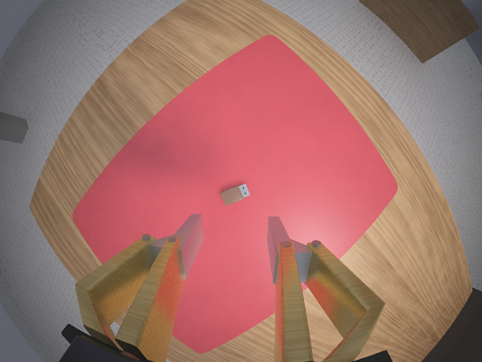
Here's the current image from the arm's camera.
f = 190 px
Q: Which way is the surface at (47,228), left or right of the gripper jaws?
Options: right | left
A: left
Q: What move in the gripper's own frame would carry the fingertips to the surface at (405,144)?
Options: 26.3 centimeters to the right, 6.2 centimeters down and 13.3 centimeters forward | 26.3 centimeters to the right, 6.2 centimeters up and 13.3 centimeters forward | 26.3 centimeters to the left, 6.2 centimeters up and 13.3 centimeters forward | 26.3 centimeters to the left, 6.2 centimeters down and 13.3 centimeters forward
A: 26.3 centimeters to the right, 6.2 centimeters up and 13.3 centimeters forward
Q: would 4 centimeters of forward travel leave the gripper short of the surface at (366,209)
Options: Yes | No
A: Yes
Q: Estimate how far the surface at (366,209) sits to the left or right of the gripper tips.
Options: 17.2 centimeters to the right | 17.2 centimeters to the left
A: 17.2 centimeters to the right
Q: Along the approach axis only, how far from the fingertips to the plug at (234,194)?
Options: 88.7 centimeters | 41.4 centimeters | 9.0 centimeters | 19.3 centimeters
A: 9.0 centimeters
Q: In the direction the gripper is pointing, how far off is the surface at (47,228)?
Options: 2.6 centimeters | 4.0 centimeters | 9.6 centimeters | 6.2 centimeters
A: 6.2 centimeters
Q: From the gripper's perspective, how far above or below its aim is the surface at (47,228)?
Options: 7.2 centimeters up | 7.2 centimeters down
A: 7.2 centimeters down
